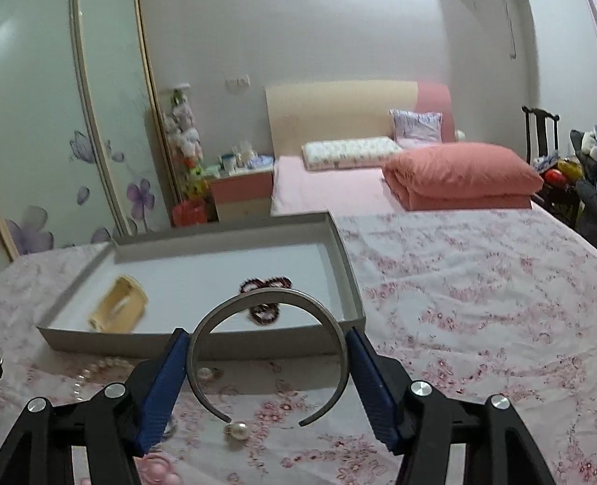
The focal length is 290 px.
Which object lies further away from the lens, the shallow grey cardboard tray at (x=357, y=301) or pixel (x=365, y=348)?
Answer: the shallow grey cardboard tray at (x=357, y=301)
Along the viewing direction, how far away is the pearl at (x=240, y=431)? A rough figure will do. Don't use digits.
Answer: fifteen centimetres
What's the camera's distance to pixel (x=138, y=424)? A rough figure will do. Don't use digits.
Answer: six centimetres
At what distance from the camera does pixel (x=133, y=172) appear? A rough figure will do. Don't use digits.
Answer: one hundred sixty-four centimetres
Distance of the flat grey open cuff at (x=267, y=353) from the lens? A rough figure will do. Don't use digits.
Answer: twenty-one centimetres
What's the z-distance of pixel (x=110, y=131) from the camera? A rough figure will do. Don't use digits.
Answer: one hundred thirty-seven centimetres
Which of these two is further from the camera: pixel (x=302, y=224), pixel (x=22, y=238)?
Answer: pixel (x=22, y=238)
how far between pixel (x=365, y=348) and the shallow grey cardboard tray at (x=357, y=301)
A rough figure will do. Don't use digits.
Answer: thirteen centimetres
